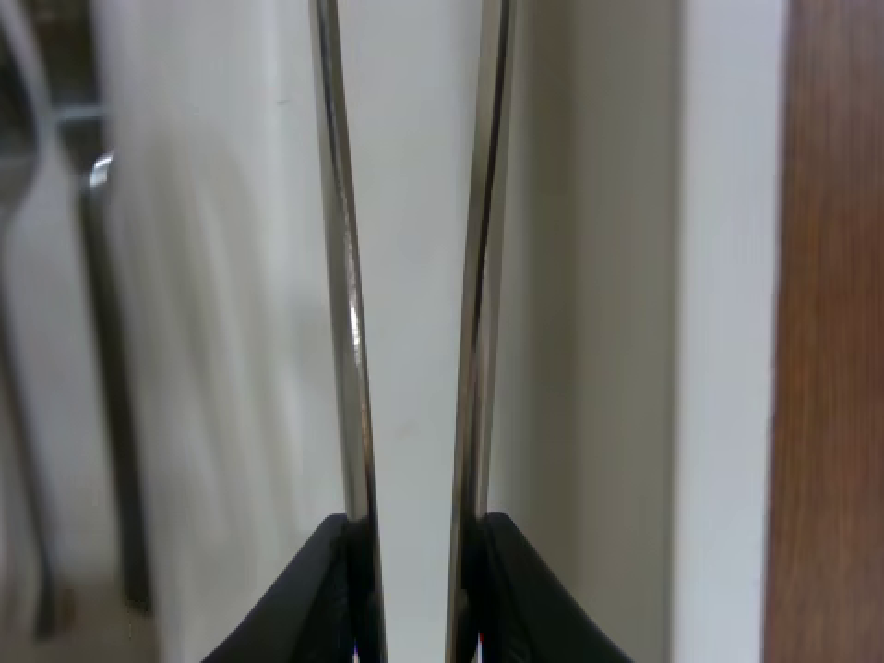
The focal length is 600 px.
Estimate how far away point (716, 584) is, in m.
0.104
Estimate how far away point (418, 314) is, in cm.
15.4
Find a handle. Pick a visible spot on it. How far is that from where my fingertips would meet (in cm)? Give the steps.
Where the fingertips would meet: at (417, 543), depth: about 9.5 cm
Handle: at (95, 185), depth: about 15.7 cm
Forward = object depth - fingertip depth = 15.7 - 9.5 = 6.2 cm
Right of the fingertips: about -8.5 cm
Down from the fingertips: about -7.2 cm
Straight-line distance = sqrt(forward^2 + right^2 + down^2) = sqrt(6.2^2 + (-8.5)^2 + (-7.2)^2) = 12.7 cm
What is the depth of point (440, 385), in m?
0.156
